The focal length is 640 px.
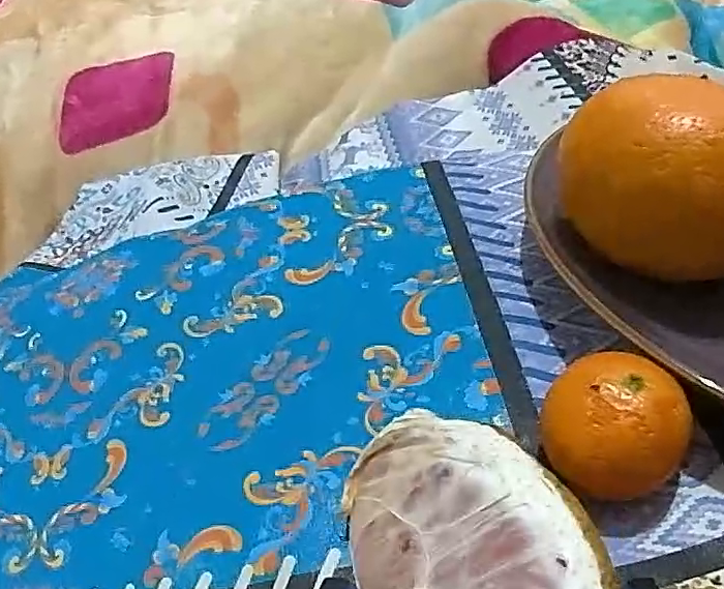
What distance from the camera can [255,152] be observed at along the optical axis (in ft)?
1.313

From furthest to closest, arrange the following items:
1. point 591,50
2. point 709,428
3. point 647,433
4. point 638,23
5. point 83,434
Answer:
1. point 638,23
2. point 591,50
3. point 83,434
4. point 709,428
5. point 647,433

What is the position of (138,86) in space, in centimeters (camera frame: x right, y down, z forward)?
(-16.8, -15.8, 43.5)

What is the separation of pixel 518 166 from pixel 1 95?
469mm

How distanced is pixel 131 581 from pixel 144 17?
0.512 m

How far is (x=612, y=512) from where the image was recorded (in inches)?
4.92

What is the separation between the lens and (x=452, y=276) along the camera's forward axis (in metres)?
0.190

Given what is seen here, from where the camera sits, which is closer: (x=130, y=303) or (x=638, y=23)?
(x=130, y=303)

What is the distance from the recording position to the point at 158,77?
1.431ft

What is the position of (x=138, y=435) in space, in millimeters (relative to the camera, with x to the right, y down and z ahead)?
(-62, 35, 164)

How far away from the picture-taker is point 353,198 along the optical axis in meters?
0.230

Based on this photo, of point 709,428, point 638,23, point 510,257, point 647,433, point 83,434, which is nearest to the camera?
point 647,433

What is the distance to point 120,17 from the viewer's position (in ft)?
1.662

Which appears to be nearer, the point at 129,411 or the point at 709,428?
the point at 709,428

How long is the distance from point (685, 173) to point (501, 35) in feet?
0.912

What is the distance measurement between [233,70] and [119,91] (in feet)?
0.290

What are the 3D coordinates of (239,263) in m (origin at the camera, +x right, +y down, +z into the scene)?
(-0.041, -0.011, 0.209)

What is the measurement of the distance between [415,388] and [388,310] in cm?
3.1

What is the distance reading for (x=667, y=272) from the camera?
0.154 metres

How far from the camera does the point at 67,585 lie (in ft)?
0.434

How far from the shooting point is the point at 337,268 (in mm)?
203

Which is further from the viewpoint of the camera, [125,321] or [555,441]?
[125,321]

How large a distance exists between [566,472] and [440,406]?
0.042m
